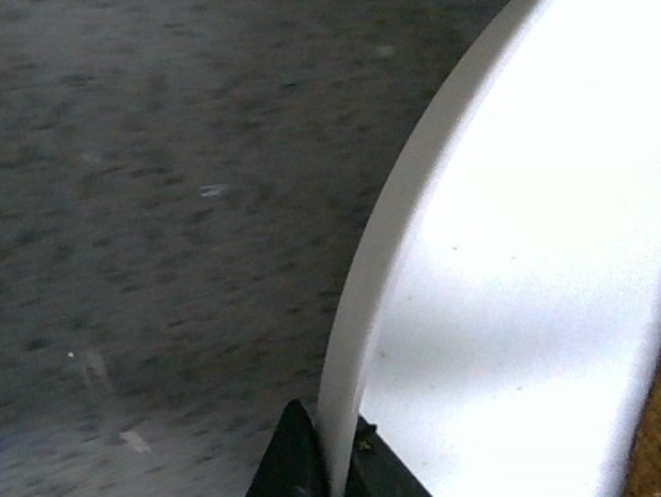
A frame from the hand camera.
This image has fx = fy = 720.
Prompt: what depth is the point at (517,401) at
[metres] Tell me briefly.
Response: The camera sees the point at (517,401) at a depth of 0.13m.

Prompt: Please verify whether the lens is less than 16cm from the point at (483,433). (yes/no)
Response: yes

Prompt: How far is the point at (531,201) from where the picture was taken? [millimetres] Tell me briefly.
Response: Relative to the camera, the point at (531,201) sits at a depth of 120mm.

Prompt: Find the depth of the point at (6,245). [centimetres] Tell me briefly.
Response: From the lens, the point at (6,245) is about 11cm away.

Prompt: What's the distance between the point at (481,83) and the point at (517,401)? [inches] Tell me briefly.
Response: A string stretched from the point at (481,83) to the point at (517,401) would measure 3in.

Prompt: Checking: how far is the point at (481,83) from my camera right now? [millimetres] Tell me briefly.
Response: The point at (481,83) has a depth from the camera of 82mm.

